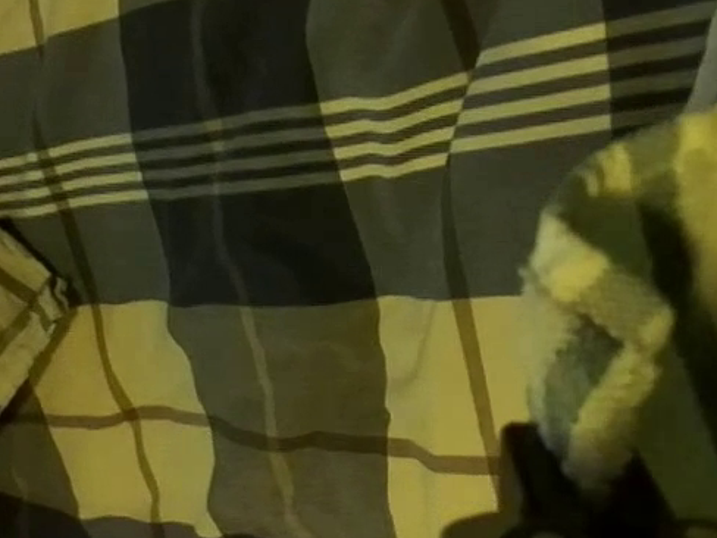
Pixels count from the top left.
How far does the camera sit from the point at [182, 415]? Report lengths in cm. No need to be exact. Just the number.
60

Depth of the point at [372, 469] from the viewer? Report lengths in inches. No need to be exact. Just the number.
20

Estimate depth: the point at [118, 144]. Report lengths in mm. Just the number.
568

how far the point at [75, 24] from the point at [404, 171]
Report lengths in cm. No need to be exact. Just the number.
23

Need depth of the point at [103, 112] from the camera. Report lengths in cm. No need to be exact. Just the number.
57

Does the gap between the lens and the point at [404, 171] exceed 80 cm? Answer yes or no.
No.

